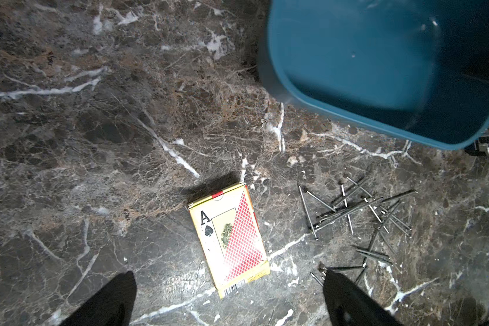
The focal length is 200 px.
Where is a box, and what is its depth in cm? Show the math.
Position in the image: (222, 213)
Edges: (216, 193), (246, 283)
Size in pixels = √((246 - 216)² + (283 - 193)²) = 95 px
Physical size ≈ 10.2 cm
Distance = focal length × physical size / size in pixels = 200 × 10.2 / 95 = 21.5 cm
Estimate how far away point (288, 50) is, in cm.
21.0
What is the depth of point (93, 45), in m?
0.189
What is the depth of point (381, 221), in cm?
30.3
